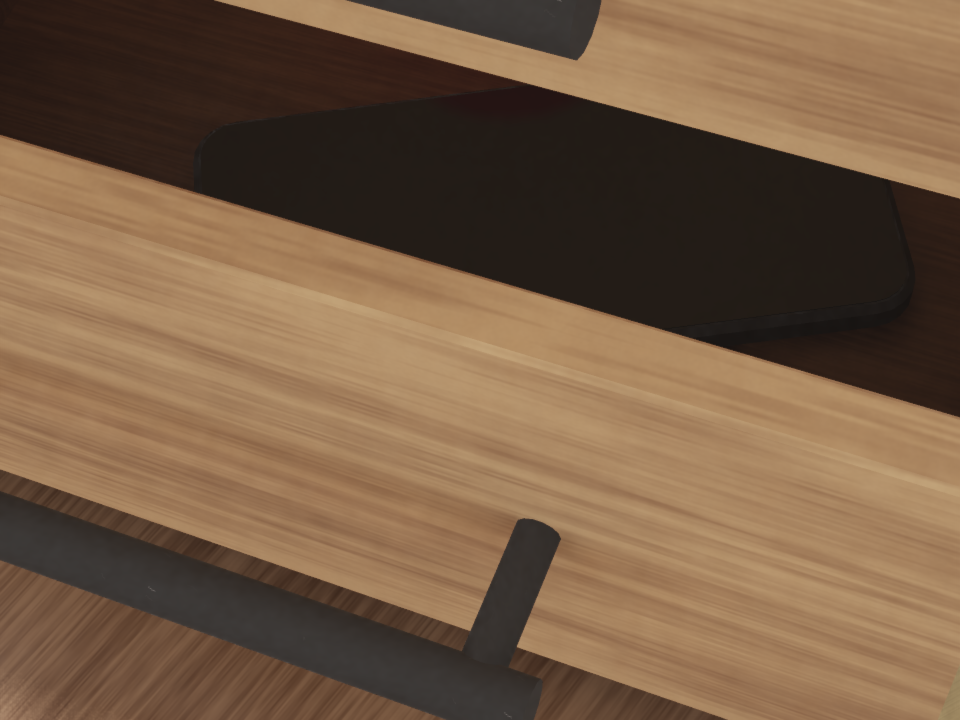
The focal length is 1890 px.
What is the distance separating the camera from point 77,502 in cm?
40.4

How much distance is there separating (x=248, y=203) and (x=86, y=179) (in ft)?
0.392

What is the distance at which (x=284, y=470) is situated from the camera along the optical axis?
1.089ft

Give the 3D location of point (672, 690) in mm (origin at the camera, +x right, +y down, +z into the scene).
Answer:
(36, 61, 348)

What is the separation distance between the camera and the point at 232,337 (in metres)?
0.296

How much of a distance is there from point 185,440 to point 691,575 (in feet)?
0.312

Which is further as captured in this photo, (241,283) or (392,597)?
(392,597)

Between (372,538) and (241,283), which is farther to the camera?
(372,538)

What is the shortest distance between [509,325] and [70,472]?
0.137m

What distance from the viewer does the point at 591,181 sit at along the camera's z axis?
40.5cm

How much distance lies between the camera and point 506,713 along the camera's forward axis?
0.957 feet

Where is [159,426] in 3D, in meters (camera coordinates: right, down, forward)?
(-0.057, 0.012, 0.337)

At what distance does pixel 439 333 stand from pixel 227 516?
10.5cm

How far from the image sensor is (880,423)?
0.258 metres

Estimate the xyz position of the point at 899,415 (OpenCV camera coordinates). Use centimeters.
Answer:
(5.7, 0.8, 25.9)

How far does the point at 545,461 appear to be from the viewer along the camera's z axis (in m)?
0.291

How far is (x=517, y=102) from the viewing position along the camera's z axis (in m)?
0.418

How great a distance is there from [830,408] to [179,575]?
0.365ft

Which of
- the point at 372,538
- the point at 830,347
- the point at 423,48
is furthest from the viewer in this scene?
the point at 830,347

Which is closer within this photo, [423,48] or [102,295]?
[423,48]

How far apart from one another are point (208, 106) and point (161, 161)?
0.059 ft

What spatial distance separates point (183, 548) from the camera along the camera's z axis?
0.397m

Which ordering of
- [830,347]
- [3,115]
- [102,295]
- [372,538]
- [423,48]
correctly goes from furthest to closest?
[3,115]
[830,347]
[372,538]
[102,295]
[423,48]
